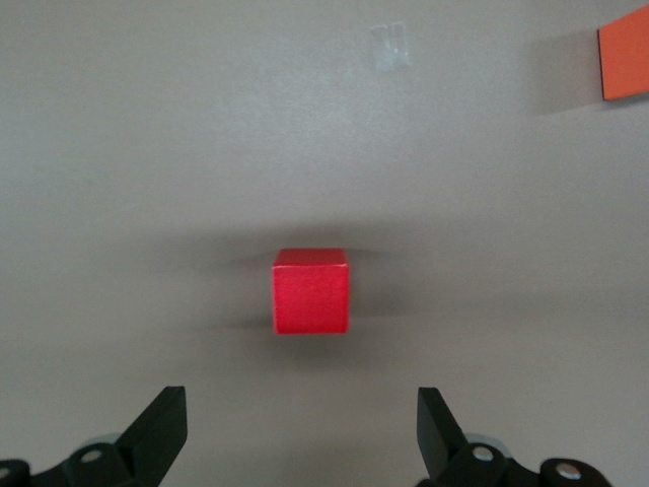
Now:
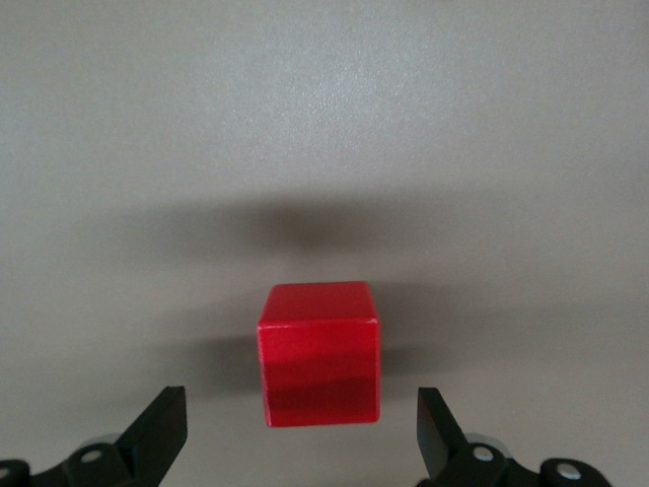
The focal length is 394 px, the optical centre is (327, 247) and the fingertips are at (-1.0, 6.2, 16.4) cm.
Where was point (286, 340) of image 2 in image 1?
[290, 274]
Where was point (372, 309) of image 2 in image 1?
[345, 259]
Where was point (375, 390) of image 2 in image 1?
[346, 310]
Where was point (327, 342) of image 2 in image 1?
[315, 278]
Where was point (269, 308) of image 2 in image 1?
[279, 258]
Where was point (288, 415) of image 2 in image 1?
[288, 325]
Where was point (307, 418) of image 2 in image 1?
[301, 327]
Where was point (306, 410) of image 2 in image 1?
[300, 322]
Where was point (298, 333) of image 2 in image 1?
[297, 271]
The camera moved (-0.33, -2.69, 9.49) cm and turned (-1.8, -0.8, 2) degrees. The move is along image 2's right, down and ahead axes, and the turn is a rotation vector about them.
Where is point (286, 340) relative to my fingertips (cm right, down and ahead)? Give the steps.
Match in image 1: (290, 274)
Lens distortion: small
Without the rotation = (290, 274) rotated by (1.8, 0.8, -2) degrees = (296, 263)
Disparity in y = 263 - 340 = -77 px
Pixels from centre = 263 - 247 = 16 px
Depth = (focal length × move down - pixels from centre × move ahead) / disparity = (394 × (-2.69) - 16 × 9.49) / (-77) = (-1059.86 - 151.84) / (-77) = -1211.7 / (-77) = 15.7 cm
Right of the camera = (x - centre x) × depth / focal length = (286 - 327) × 15.7 / 394 = -1.6 cm
Down from the camera = (y - centre y) × depth / focal length = (340 - 247) × 15.7 / 394 = 3.7 cm
Offset = (right, down, depth) - fingertips = (-1.6, 3.7, 15.7) - (-1.0, 6.2, 16.4) = (-0.6, -2.5, -0.7) cm
Would the fingertips close on that exact spot? no
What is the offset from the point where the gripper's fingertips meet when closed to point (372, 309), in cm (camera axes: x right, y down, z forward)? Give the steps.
Match in image 1: (345, 259)
Lens distortion: small
Without the rotation = (345, 259) rotated by (1.8, 0.8, -2) degrees = (351, 246)
Disparity in y = 246 - 309 = -63 px
Pixels from centre = 246 - 247 = -1 px
Depth = (focal length × move down - pixels from centre × move ahead) / disparity = (394 × (-2.69) - (-1) × 9.49) / (-63) = (-1059.86 - (-9.49)) / (-63) = -1050.37 / (-63) = 16.7 cm
Right of the camera = (x - centre x) × depth / focal length = (372 - 327) × 16.7 / 394 = 1.9 cm
Down from the camera = (y - centre y) × depth / focal length = (309 - 247) × 16.7 / 394 = 2.6 cm
Offset = (right, down, depth) - fingertips = (1.9, 2.6, 16.7) - (-1.0, 6.2, 16.4) = (2.9, -3.6, 0.3) cm
Would the fingertips close on that exact spot? no
